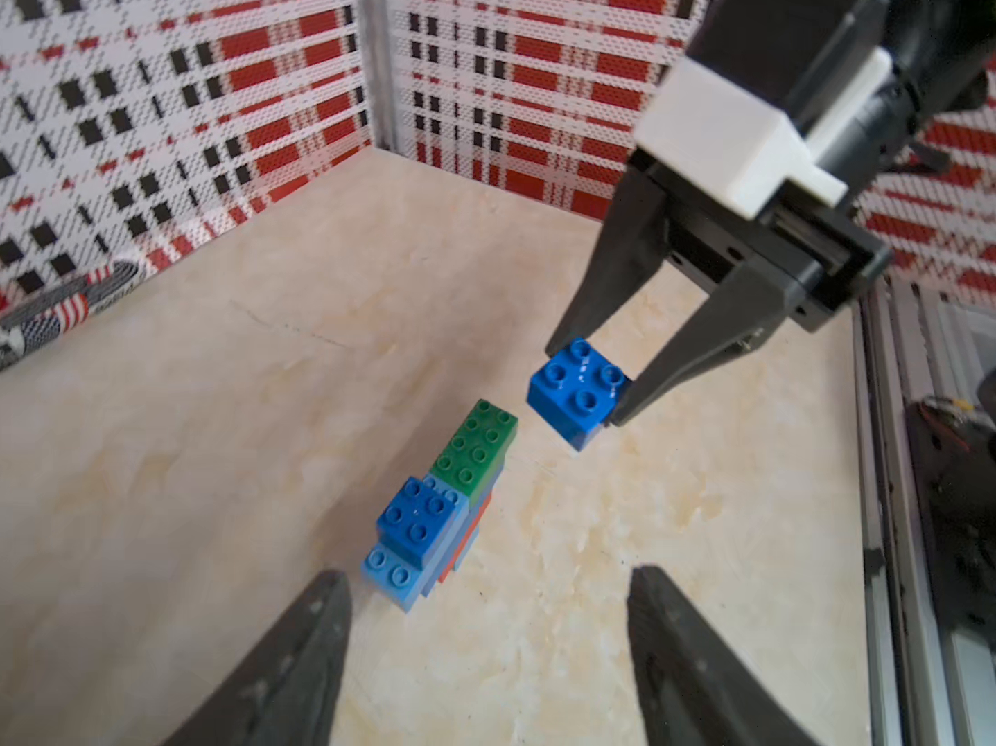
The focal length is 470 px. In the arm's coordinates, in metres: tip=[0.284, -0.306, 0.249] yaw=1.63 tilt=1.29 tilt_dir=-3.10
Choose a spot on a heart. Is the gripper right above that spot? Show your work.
Heart: at (441, 508)
Going straight down, the gripper lands: below the picture
Error right in the picture ≈ -0.018 m
Error up in the picture ≈ 0.088 m
Picture right, in the arm's axes = (cos(yaw), sin(yaw)) = (cos(1.63), sin(1.63)) = (-0.059, 0.998)
Picture up, in the arm's axes = (-sin(yaw), cos(yaw)) = (-0.998, -0.059)
Move = error right · picture right + error up · picture up = -0.018 · (-0.059, 0.998) + 0.088 · (-0.998, -0.059) = (-0.087, -0.023) m
Target = tip + move = (0.284, -0.306) + (-0.087, -0.023) = (0.197, -0.329) m
Length of the move = √((-0.087)² + (-0.023)²) = 0.090 m
Lined up (within 0.02 m)? 0.090 ≥ 0.02, so no
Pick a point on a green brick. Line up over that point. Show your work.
Green brick: at (480, 447)
Going straight down, the gripper lands: below the picture
Error right in the picture ≈ 0.004 m
Error up in the picture ≈ 0.137 m
Picture right, in the arm's axes = (cos(yaw), sin(yaw)) = (cos(1.63), sin(1.63)) = (-0.059, 0.998)
Picture up, in the arm's axes = (-sin(yaw), cos(yaw)) = (-0.998, -0.059)
Move = error right · picture right + error up · picture up = 0.004 · (-0.059, 0.998) + 0.137 · (-0.998, -0.059) = (-0.137, -0.004) m
Target = tip + move = (0.284, -0.306) + (-0.137, -0.004) = (0.147, -0.310) m
Length of the move = √((-0.137)² + (-0.004)²) = 0.137 m
Lined up before the move (within 0.02 m)? 0.137 ≥ 0.02, so no
